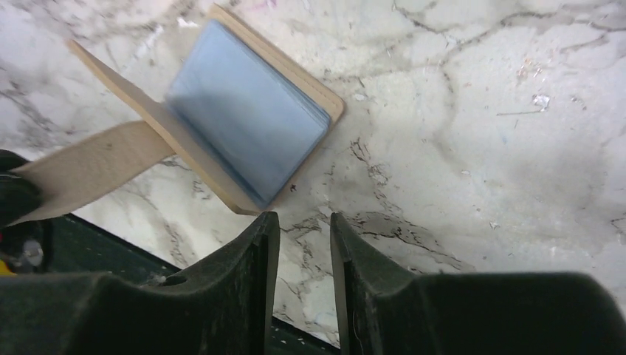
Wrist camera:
Q: Distance, the spot at (x=93, y=132) to the spot at (x=520, y=270)? (Unit: cm) Round it.
A: I'd say 32 cm.
Q: So is the spot at (x=185, y=49) further from the camera than 40 cm, would you say?
A: No.
Q: Please tell me whether the spot at (x=153, y=181) or the spot at (x=520, y=270) is farther from the camera.
A: Farther: the spot at (x=153, y=181)
Q: Depth reading at the spot at (x=286, y=137)? (Unit: cm) Round it.
A: Approximately 18 cm.
